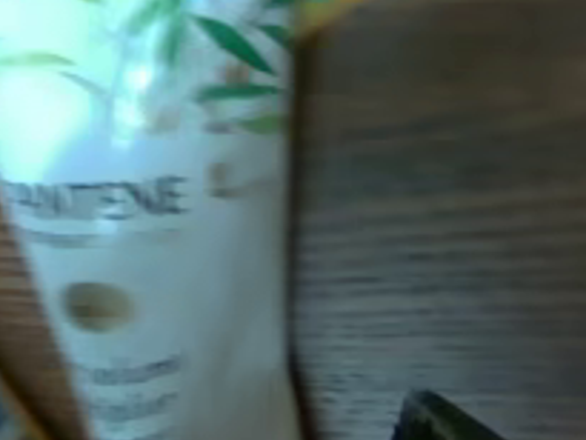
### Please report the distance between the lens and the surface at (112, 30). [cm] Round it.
around 14 cm

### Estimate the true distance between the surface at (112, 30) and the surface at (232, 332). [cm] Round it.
around 5 cm

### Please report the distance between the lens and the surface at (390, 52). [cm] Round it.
around 18 cm

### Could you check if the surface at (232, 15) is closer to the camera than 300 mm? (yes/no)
yes

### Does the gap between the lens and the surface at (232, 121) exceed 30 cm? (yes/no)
no

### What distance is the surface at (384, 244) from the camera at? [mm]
around 196 mm

